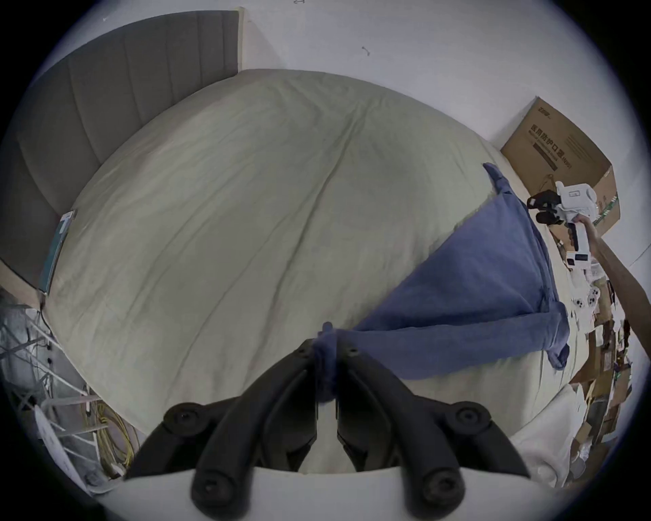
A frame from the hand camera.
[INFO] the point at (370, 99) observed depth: 45.1 centimeters
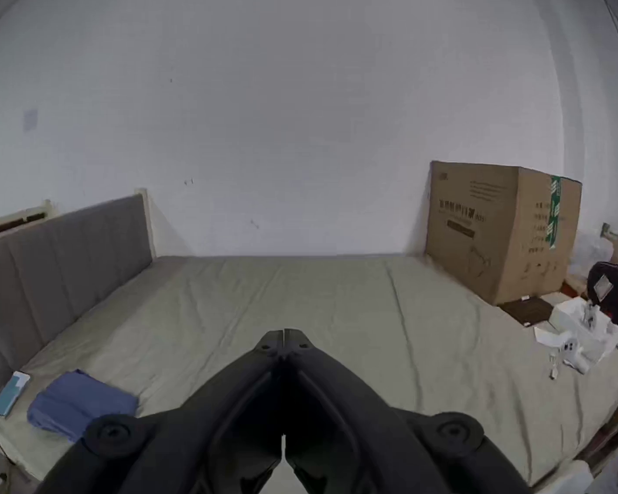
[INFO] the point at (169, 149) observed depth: 104.7 centimeters
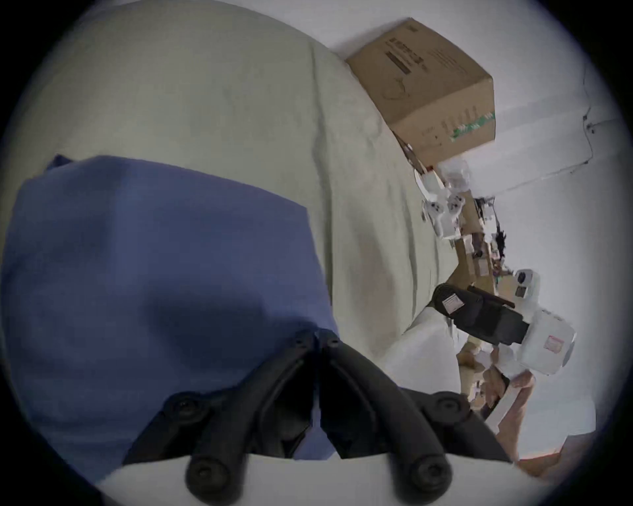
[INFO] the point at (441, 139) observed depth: 63.7 centimeters
